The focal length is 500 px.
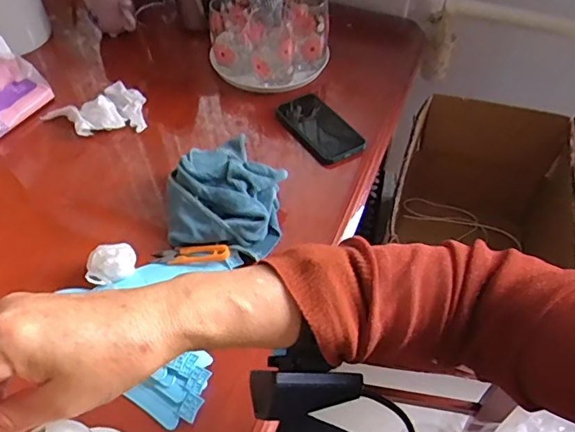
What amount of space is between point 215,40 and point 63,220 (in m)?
0.344

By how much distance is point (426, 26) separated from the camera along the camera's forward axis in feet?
3.135

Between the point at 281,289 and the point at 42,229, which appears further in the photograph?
the point at 42,229

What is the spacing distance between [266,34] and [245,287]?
0.552 meters

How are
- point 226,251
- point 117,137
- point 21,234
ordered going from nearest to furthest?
1. point 226,251
2. point 21,234
3. point 117,137

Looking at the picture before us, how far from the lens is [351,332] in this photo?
29.8 centimetres

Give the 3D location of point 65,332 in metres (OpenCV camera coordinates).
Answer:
(-0.106, 0.056, 0.241)

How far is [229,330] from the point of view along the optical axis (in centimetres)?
27.7

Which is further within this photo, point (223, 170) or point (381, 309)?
point (223, 170)

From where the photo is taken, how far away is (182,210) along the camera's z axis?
57.3 cm

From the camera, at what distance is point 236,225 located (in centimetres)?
55.0

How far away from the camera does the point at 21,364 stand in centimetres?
23.3

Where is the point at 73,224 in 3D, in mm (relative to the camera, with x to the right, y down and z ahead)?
(-262, 10, 617)

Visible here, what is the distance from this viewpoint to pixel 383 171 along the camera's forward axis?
40.88 inches

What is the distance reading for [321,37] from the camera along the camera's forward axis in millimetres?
786

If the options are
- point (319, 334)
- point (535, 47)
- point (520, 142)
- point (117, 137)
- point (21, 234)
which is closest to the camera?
point (319, 334)

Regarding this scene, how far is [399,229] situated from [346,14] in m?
0.412

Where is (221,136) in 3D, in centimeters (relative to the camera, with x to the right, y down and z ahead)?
(-9.5, -11.4, 72.2)

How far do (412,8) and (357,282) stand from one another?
78.2 centimetres

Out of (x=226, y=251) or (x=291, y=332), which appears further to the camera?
(x=226, y=251)

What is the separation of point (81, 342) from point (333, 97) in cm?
64.8

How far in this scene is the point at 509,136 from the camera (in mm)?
827

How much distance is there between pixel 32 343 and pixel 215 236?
0.326 metres
